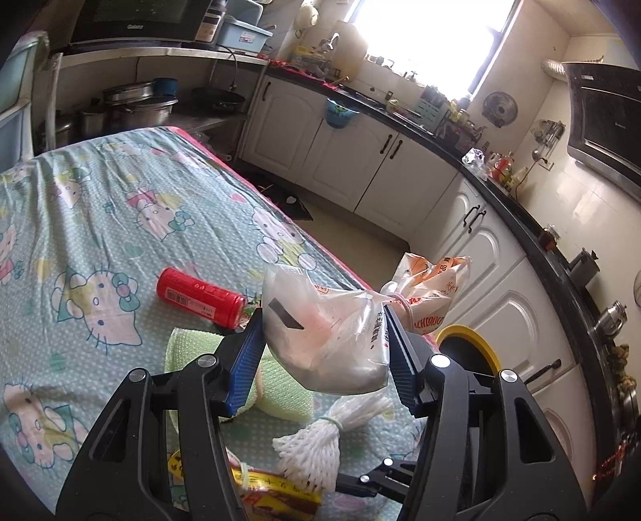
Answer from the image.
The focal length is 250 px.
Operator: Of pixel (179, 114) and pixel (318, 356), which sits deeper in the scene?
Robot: Pixel (179, 114)
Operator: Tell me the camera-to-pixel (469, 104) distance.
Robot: About 1.368 m
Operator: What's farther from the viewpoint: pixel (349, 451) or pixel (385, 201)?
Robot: Pixel (385, 201)
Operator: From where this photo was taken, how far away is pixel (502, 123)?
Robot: About 1.321 m
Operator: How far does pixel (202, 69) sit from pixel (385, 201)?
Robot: About 1.416 m
